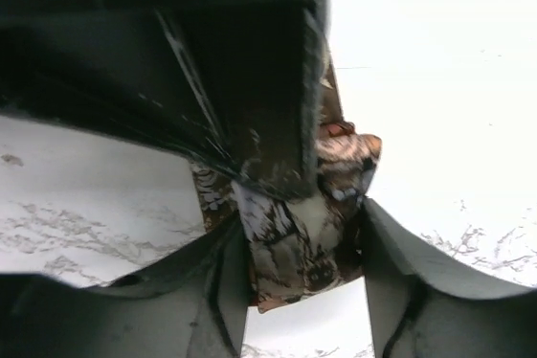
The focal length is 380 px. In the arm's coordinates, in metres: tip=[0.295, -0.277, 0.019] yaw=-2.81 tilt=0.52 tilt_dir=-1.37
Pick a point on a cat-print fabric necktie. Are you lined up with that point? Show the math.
Cat-print fabric necktie: pixel (302, 240)
Where the gripper would land: (307, 208)
Gap right in the picture ≈ -0.003 m
Gap up in the picture ≈ 0.003 m
Picture right, in the arm's axes = (cos(yaw), sin(yaw)) = (cos(-2.81), sin(-2.81)) = (-0.946, -0.326)
Picture up, in the arm's axes = (-sin(yaw), cos(yaw)) = (0.326, -0.946)
Move = gap right · picture right + gap up · picture up = -0.003 · (-0.946, -0.326) + 0.003 · (0.326, -0.946) = (0.004, -0.002) m
Target = tip + move = (0.295, -0.277) + (0.004, -0.002) = (0.299, -0.279) m
Length of the move = √(0.004² + (-0.002)²) = 0.004 m
Lined up (within 0.02 m)? 0.004 < 0.02, so yes
